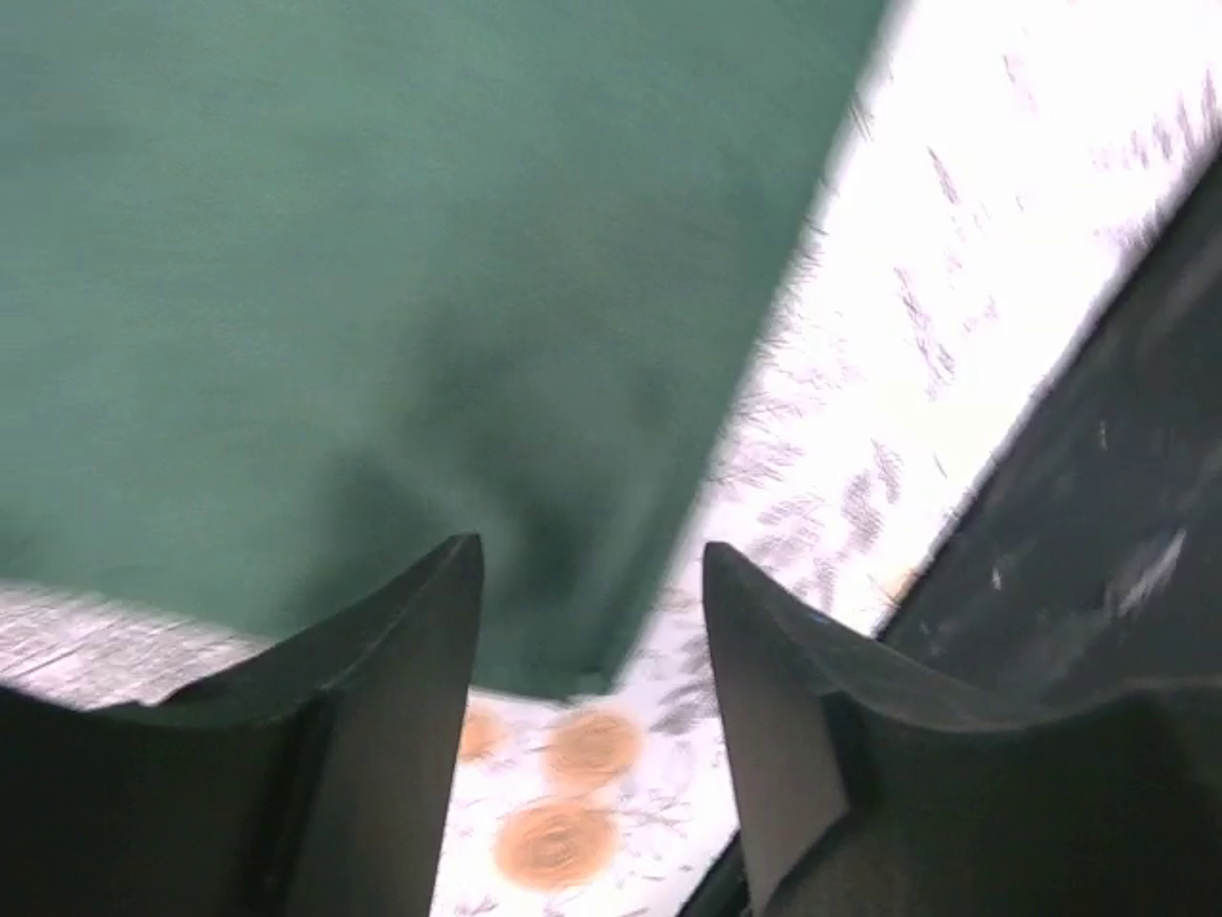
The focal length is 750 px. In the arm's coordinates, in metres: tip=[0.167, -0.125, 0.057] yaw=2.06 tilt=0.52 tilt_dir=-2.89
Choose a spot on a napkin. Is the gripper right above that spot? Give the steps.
Napkin: at (384, 268)
Going straight down, the gripper lands at: (568, 475)
Error right in the picture: about -0.041 m
Error up in the picture: about 0.051 m
Picture right, in the arm's axes = (cos(yaw), sin(yaw)) = (cos(2.06), sin(2.06)) = (-0.470, 0.883)
Picture up, in the arm's axes = (-sin(yaw), cos(yaw)) = (-0.883, -0.470)
Move = error right * picture right + error up * picture up = -0.041 * (-0.470, 0.883) + 0.051 * (-0.883, -0.470) = (-0.026, -0.060) m
New position = tip + move = (0.167, -0.125) + (-0.026, -0.060) = (0.141, -0.185) m
Length of the move = sqrt((-0.026)^2 + (-0.060)^2) = 0.065 m
Lined up (within 0.02 m)? 0.065 >= 0.02, so no
